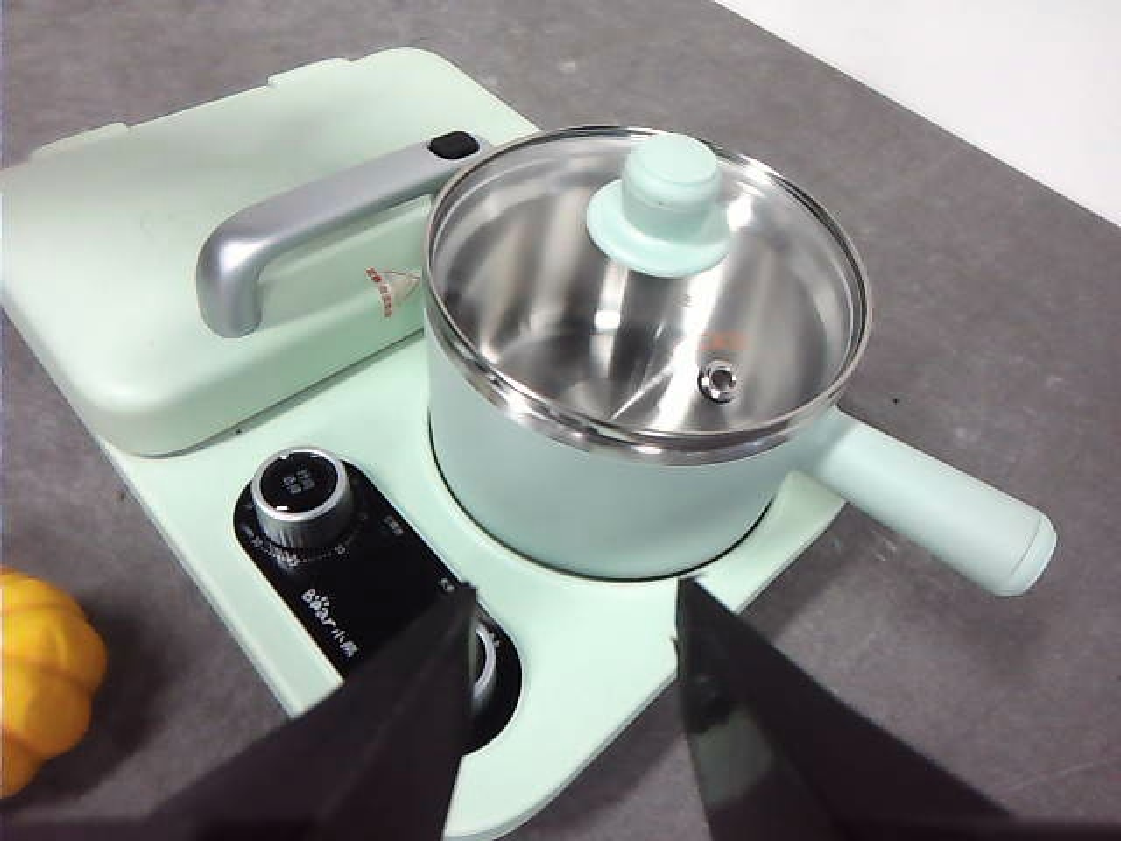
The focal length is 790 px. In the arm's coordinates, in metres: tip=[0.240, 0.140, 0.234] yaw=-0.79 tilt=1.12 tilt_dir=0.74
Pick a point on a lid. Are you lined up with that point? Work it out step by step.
Lid: at (652, 289)
Going straight down, the gripper lands: below the picture
Error right in the picture ≈ 0.030 m
Error up in the picture ≈ 0.151 m
Picture right, in the arm's axes = (cos(yaw), sin(yaw)) = (cos(-0.79), sin(-0.79)) = (0.704, -0.710)
Picture up, in the arm's axes = (-sin(yaw), cos(yaw)) = (0.710, 0.704)
Move = error right * picture right + error up * picture up = 0.030 * (0.704, -0.710) + 0.151 * (0.710, 0.704) = (0.128, 0.085) m
Target = tip + move = (0.240, 0.140) + (0.128, 0.085) = (0.368, 0.225) m
Distance to move = sqrt(0.128^2 + 0.085^2) = 0.154 m
Lined up (within 0.02 m)? 0.154 >= 0.02, so no
